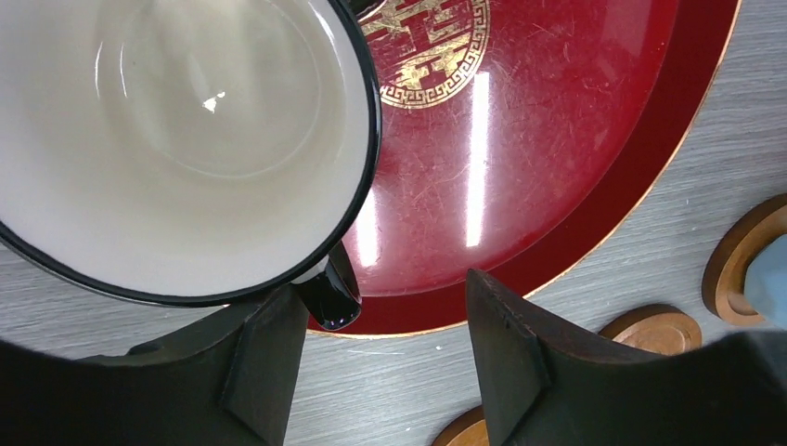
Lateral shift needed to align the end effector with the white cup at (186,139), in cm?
7.3 centimetres to the left.
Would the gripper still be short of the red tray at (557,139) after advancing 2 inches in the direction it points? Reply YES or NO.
YES.
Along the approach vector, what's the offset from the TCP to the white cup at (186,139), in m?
About 0.035 metres.
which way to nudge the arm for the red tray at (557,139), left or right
Right.
